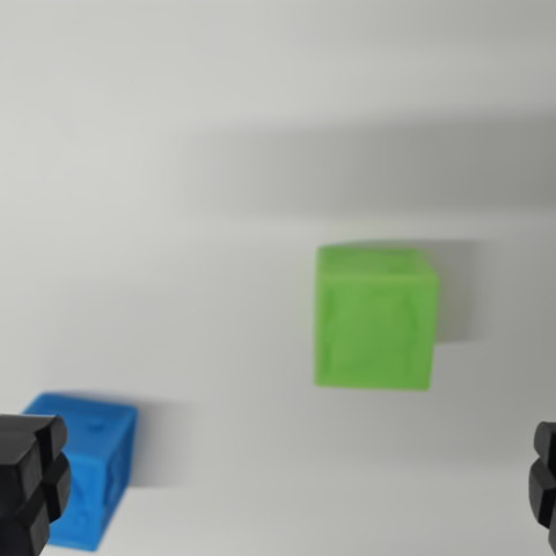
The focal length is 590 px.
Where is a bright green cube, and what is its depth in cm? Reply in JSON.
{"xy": [377, 294], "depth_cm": 26.2}
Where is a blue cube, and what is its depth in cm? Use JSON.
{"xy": [101, 428], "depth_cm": 31.0}
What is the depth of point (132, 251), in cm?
30.4
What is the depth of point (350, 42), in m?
0.28
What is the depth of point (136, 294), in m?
0.31
